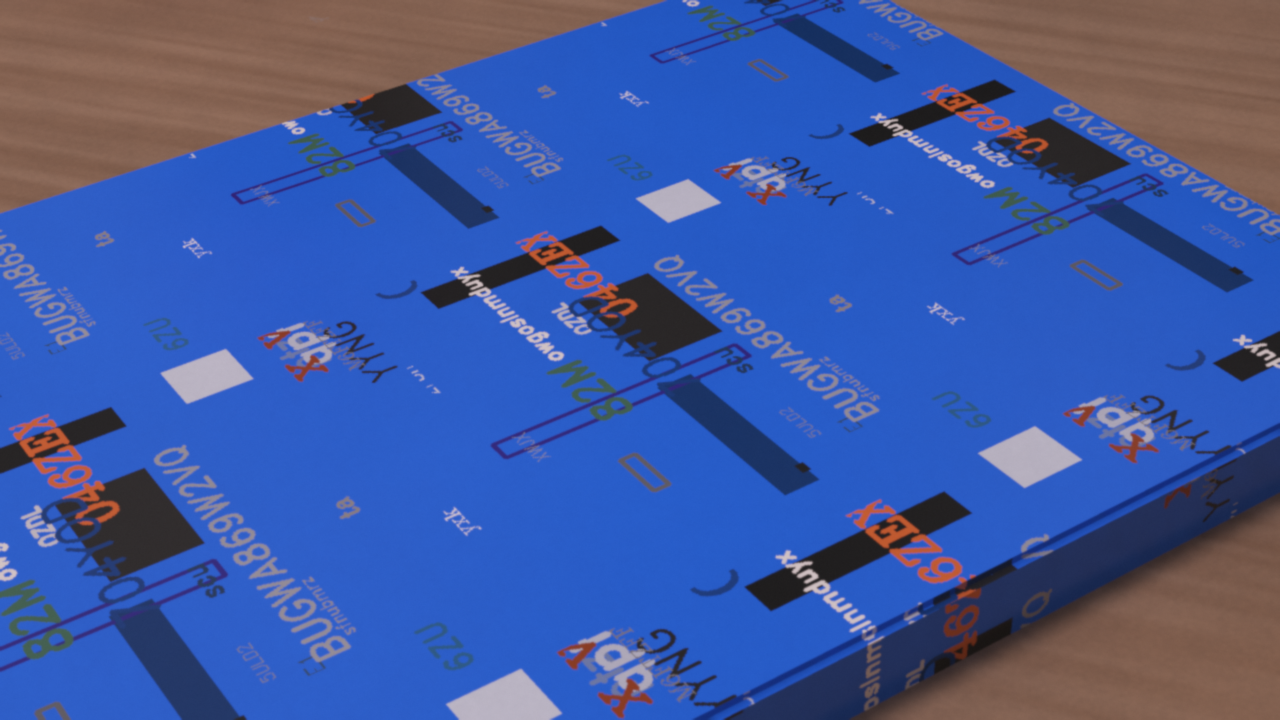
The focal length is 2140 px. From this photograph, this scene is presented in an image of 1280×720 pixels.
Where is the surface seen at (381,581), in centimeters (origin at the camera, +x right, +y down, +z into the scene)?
(-2.9, 2.5, 24.1)

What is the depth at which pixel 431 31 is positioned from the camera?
0.378m

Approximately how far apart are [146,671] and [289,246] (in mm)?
85

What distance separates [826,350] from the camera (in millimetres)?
276

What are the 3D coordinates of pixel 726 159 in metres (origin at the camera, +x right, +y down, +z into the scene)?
(0.013, -0.030, 0.317)

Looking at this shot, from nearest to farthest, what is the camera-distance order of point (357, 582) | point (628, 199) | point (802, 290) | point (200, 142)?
point (357, 582) < point (802, 290) < point (628, 199) < point (200, 142)

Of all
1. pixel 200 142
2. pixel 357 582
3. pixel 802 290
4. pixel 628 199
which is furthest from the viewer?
pixel 200 142

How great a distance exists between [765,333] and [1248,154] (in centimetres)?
10.2

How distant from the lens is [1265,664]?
0.796ft

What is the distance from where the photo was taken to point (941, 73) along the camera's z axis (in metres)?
0.337

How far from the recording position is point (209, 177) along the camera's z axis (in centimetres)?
31.6

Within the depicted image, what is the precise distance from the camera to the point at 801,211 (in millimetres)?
304

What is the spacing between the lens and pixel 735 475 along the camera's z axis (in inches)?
10.06

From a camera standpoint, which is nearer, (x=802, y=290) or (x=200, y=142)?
(x=802, y=290)

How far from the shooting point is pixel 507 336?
28.0 cm

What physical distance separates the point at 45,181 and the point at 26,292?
51 mm

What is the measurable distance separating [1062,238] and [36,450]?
0.458 ft

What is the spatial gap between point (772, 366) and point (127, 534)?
8.3 centimetres

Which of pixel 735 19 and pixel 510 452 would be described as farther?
pixel 735 19

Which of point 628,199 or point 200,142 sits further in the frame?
point 200,142

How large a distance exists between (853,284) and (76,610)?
4.37 inches

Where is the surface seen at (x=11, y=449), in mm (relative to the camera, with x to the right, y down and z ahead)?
(-77, 11, 263)

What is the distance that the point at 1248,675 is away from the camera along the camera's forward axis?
9.50 inches
